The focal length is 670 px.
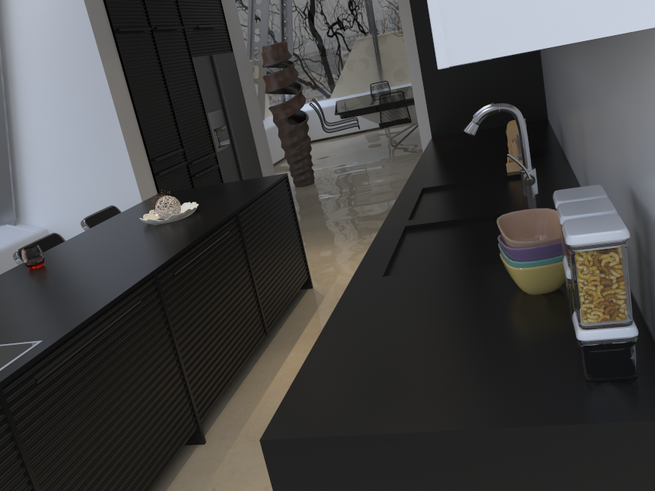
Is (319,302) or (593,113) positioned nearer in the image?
(593,113)

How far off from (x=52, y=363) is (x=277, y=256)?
214cm

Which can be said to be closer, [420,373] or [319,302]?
[420,373]

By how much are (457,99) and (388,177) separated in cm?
349

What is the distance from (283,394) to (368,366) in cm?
187

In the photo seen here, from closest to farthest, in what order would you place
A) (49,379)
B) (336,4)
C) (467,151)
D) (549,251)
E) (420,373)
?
1. (420,373)
2. (549,251)
3. (49,379)
4. (467,151)
5. (336,4)

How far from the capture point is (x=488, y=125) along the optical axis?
468 cm

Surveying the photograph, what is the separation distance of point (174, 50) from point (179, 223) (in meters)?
3.13

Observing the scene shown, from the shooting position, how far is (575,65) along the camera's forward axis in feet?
7.59

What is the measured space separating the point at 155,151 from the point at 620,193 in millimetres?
4692

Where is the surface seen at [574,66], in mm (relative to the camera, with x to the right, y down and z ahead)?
(891, -648, 2367)

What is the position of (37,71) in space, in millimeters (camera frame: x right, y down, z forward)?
(-2290, -1378, 5328)

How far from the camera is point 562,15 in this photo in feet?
3.24

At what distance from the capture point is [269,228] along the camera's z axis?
13.7 feet

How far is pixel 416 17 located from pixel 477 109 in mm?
762

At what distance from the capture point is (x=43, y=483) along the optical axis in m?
2.11

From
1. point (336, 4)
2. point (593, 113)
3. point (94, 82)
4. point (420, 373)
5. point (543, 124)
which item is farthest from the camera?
point (336, 4)

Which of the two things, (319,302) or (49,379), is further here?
(319,302)

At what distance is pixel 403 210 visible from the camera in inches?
116

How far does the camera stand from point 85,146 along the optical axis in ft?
17.8

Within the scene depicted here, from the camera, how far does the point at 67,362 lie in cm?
228

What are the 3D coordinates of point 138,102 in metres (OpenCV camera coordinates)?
(-1.56, -1.19, 5.55)

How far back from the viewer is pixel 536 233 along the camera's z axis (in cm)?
186
